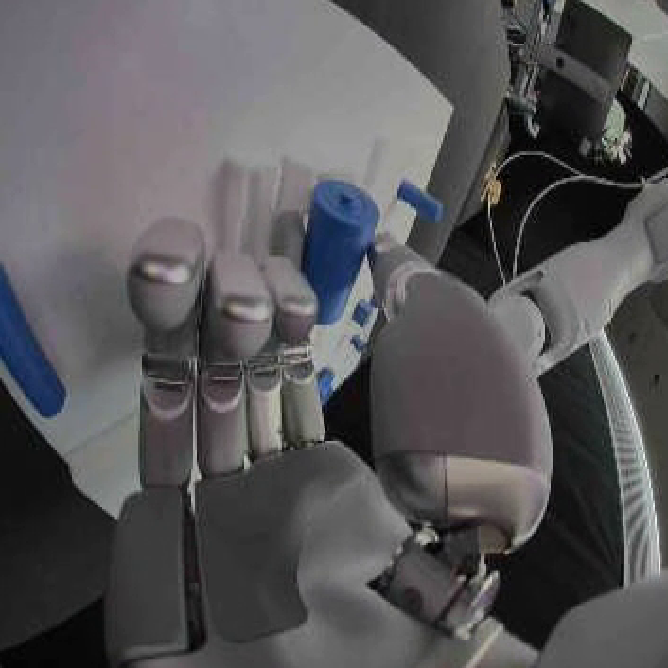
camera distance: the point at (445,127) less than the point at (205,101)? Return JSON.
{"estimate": false}
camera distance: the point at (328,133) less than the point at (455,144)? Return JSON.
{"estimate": true}
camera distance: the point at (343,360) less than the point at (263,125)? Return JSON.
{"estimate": false}
